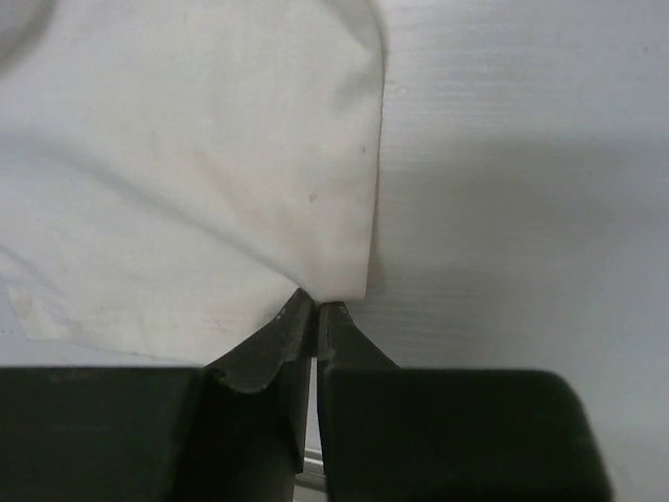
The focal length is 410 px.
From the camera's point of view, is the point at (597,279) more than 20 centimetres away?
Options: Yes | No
No
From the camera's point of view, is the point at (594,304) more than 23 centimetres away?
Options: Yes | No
No
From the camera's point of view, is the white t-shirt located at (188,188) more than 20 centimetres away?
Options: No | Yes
No
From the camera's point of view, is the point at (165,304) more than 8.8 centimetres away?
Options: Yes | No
Yes
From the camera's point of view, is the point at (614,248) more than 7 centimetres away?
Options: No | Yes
Yes
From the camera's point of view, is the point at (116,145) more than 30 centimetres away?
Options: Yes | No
No
